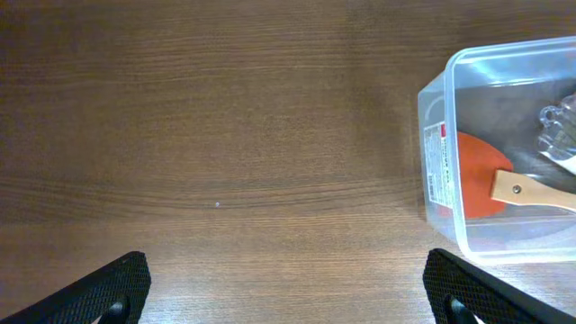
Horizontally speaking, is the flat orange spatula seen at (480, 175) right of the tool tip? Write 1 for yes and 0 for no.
1
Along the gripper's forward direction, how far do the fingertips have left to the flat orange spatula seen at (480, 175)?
8.6 in
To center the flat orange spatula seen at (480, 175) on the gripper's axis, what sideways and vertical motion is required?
right by 8.6 in; down by 3.4 in
